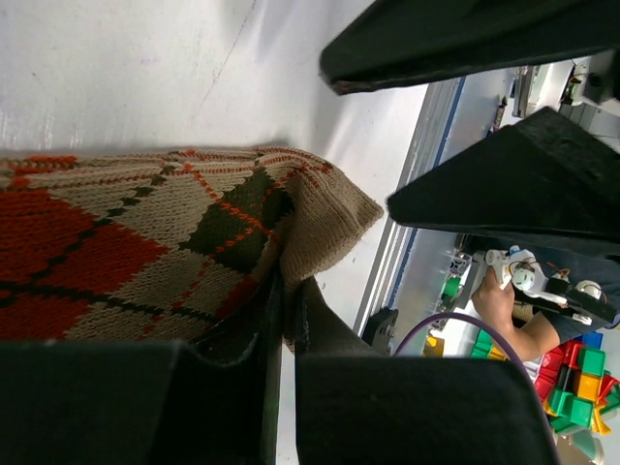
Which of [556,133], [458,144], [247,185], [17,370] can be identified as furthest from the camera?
[458,144]

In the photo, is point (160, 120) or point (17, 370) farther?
point (160, 120)

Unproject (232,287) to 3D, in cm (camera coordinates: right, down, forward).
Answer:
(-2.4, 1.7, 12.1)

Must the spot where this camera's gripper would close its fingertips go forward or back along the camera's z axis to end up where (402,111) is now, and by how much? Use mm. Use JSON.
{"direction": "forward", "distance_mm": 85}

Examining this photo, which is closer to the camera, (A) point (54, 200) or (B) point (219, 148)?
(A) point (54, 200)

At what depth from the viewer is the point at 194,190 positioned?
0.308ft

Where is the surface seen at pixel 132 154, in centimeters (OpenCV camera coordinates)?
(-4.0, -1.8, 8.5)

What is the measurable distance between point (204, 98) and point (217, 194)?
0.03m

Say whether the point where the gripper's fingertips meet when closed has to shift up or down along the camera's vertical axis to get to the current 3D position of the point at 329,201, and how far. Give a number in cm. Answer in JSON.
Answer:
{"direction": "up", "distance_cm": 2.9}

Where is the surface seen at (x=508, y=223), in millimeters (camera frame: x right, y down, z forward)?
(70, -4, 133)

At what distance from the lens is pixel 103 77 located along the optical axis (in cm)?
7.4

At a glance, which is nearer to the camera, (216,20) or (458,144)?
(216,20)

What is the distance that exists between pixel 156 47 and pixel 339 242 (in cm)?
7.8

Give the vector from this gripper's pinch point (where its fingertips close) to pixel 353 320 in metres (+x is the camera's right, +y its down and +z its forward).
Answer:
(0.040, 0.047, 0.139)

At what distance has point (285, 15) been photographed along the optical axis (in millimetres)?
115

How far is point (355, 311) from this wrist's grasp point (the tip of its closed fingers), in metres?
0.15

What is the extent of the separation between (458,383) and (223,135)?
94 mm

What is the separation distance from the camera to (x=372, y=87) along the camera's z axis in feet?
0.32

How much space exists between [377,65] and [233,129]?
0.148ft

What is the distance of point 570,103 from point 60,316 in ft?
3.91

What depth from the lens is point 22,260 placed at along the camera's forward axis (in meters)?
0.07

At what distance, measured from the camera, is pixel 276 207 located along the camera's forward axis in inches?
4.99

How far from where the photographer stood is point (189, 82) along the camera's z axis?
9.3 cm

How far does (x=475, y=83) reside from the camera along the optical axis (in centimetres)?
39.7

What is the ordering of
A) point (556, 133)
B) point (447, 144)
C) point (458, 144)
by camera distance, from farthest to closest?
point (458, 144) → point (447, 144) → point (556, 133)

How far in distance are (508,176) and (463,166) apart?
1.7 centimetres

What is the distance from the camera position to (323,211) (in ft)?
0.42
